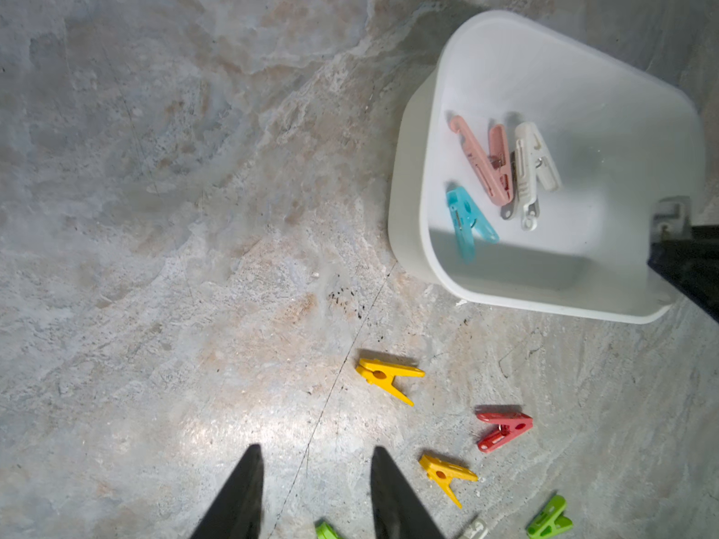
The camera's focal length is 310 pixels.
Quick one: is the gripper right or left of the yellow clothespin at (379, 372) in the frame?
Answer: left
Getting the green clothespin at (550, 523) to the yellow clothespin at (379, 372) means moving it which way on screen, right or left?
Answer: left
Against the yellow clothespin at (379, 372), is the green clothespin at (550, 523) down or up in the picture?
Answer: down
